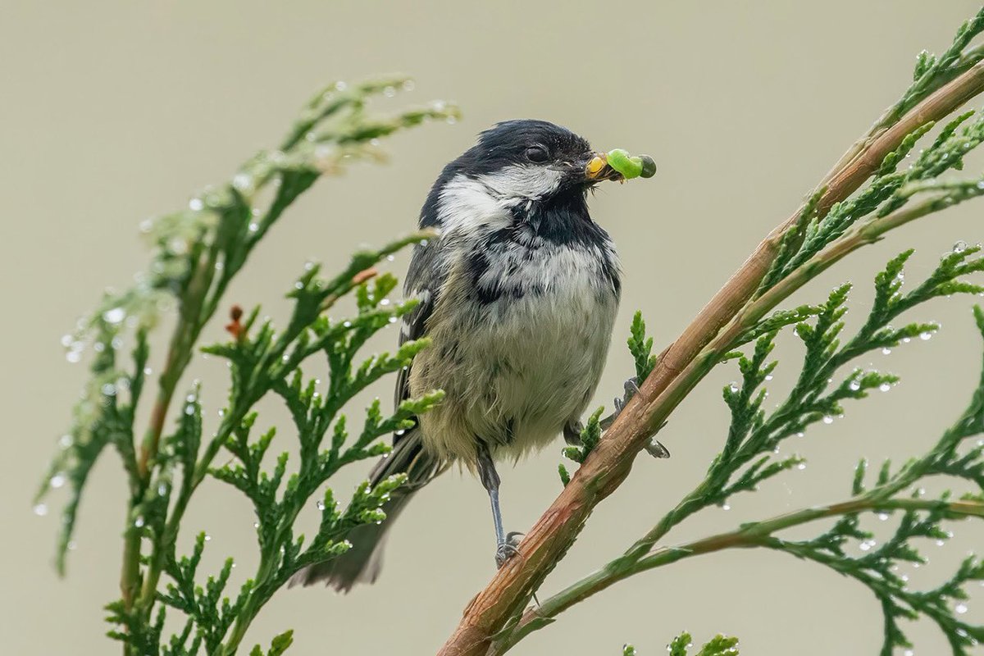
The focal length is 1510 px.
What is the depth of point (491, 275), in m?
0.273
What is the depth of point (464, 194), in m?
0.293
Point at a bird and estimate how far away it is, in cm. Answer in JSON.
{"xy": [498, 320], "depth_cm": 27.2}
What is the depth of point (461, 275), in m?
0.276
